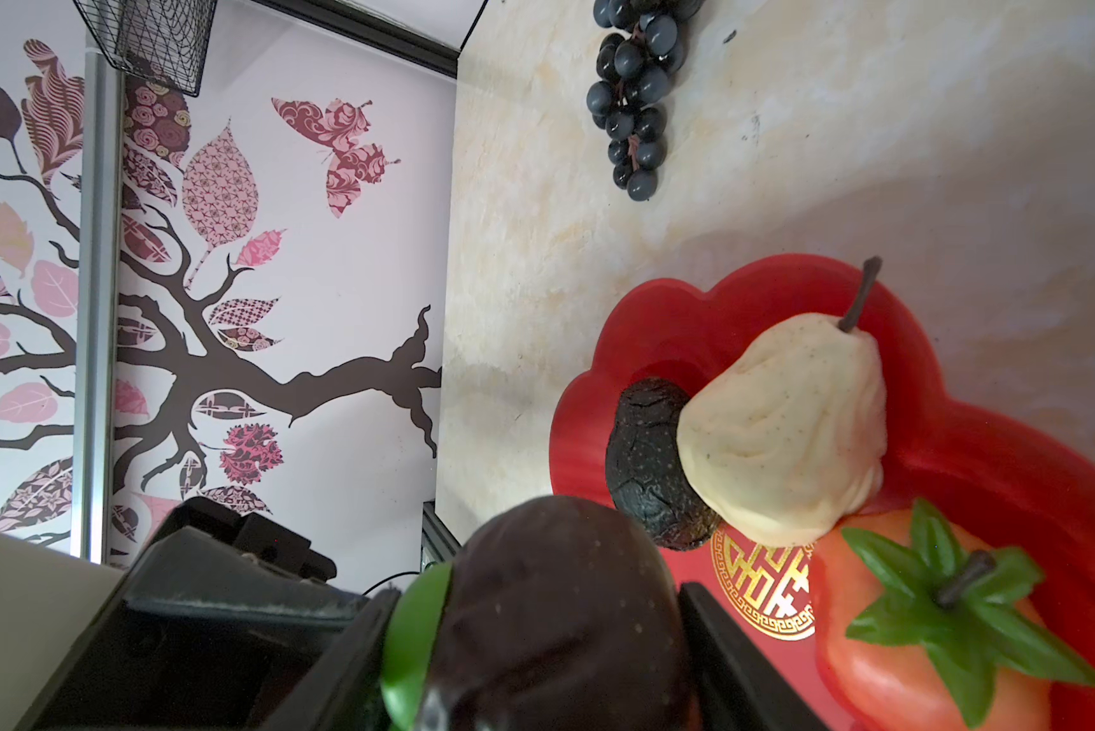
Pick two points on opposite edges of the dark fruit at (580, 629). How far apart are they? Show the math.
Real size ≈ 4.1 cm
Edge pixels: (439, 629), (683, 629)
Size in pixels = 683 − 439 = 244 px
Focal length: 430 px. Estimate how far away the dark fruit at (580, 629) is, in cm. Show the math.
Depth = focal length × real size / size in pixels = 430 × 4.1 / 244 = 7.2 cm
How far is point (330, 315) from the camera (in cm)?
68.4
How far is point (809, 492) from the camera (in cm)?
13.0
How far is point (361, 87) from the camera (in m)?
0.699
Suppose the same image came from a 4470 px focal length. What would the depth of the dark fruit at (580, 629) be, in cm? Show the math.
Depth = focal length × real size / size in pixels = 4470 × 4.1 / 244 = 75.1 cm
